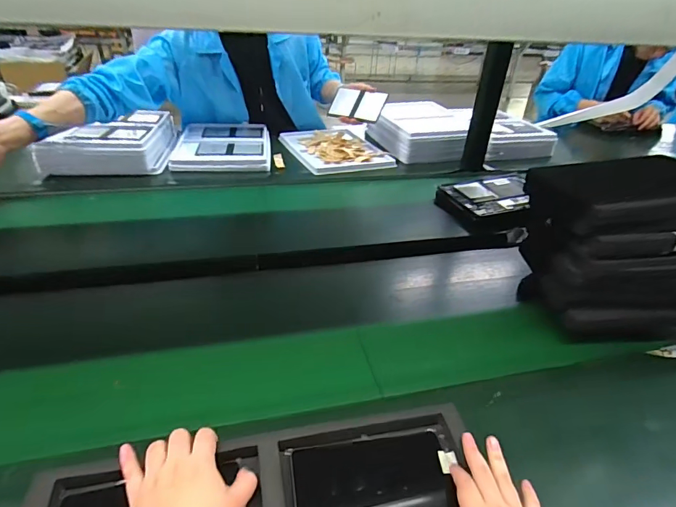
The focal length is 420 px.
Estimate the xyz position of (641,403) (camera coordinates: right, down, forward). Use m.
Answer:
(0.414, 0.204, 0.579)

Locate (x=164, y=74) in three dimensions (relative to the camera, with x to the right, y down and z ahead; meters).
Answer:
(-0.437, -0.451, 1.070)

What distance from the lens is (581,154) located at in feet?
5.36

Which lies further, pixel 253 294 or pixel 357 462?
pixel 253 294

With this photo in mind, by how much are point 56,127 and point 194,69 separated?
0.39 meters

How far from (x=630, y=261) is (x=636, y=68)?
55.49 inches

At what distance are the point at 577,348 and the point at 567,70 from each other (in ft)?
4.56

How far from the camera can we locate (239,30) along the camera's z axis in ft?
3.68

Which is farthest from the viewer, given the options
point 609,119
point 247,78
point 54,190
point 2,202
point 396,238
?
point 609,119

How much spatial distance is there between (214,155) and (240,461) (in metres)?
0.84

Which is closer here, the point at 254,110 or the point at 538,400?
the point at 538,400

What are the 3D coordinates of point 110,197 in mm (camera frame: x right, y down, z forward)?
(-578, -143, 1077)

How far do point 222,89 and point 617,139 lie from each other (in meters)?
1.41

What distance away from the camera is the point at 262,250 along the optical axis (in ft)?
4.53

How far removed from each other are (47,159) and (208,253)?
1.568ft

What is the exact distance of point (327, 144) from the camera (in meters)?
1.22

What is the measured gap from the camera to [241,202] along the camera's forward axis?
4.088 ft

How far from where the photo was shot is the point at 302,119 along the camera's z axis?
1.32 metres

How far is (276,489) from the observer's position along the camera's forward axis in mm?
407

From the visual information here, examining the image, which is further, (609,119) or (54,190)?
(609,119)

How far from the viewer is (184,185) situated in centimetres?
110.1

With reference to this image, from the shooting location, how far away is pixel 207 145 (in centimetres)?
116.3

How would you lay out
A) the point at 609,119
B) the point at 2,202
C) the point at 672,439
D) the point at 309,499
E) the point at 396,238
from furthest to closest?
the point at 609,119
the point at 396,238
the point at 2,202
the point at 309,499
the point at 672,439
